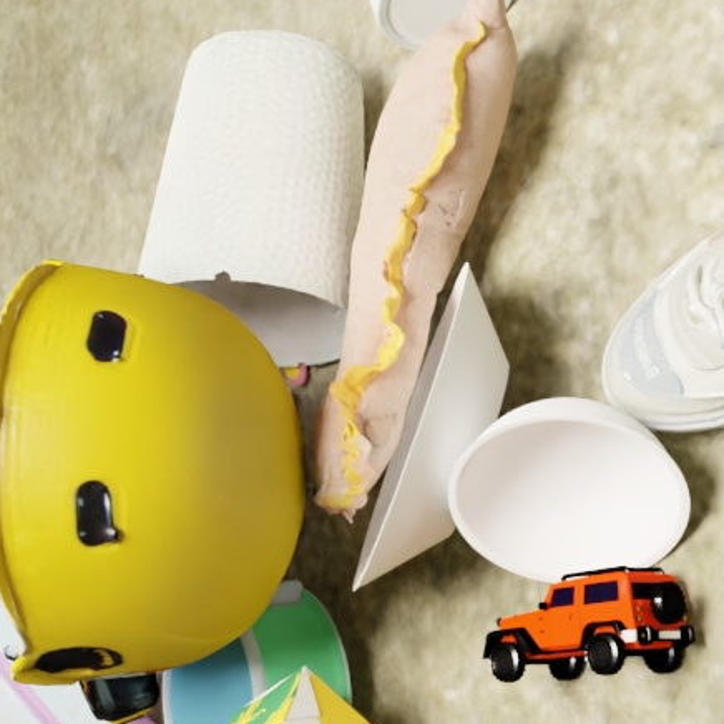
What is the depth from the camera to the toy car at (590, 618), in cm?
71.0
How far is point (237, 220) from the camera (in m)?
0.82
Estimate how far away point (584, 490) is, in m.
0.69
